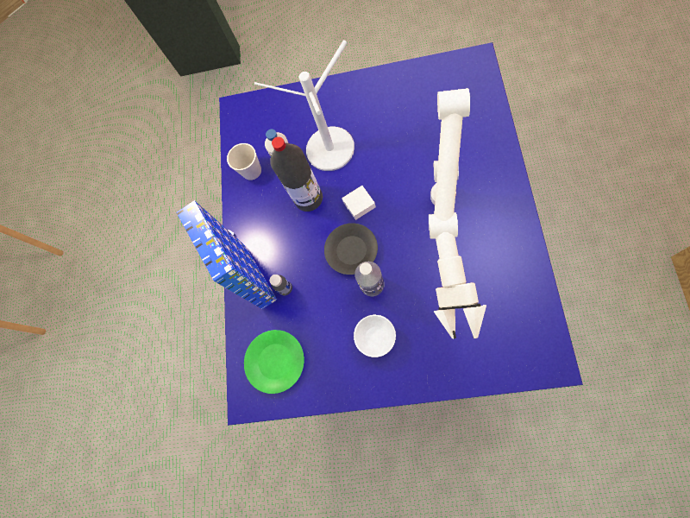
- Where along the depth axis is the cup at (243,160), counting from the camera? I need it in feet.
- Approximately 4.6 feet.
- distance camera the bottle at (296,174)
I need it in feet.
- Approximately 3.7 feet.
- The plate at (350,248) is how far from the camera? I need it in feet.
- Approximately 4.2 feet.
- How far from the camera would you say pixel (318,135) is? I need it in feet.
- Approximately 4.6 feet.
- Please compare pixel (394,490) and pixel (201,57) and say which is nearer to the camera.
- Pixel (394,490).
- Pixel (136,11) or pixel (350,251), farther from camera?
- Pixel (136,11).
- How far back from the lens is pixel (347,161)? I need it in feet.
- Approximately 4.5 feet.
